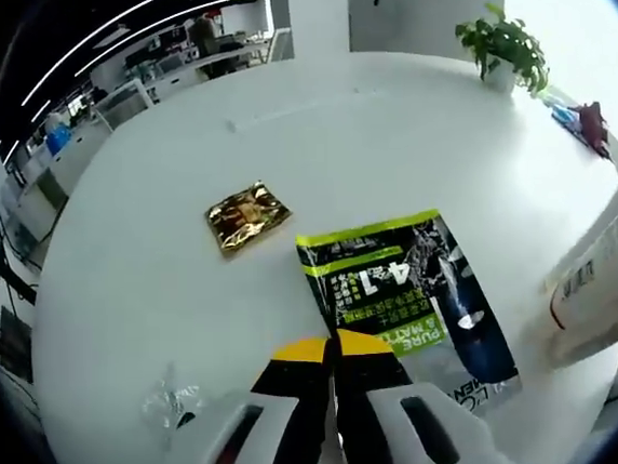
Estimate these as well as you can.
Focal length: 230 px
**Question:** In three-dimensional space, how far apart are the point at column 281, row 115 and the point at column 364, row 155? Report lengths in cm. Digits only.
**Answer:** 16.8

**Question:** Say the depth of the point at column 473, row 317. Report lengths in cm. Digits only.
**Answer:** 11.0

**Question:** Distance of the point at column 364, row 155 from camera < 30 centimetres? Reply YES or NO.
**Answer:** YES

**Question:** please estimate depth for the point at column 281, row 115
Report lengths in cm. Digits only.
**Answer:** 31.8

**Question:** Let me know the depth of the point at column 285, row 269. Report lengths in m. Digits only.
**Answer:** 0.154

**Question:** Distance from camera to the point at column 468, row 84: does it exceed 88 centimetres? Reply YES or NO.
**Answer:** NO

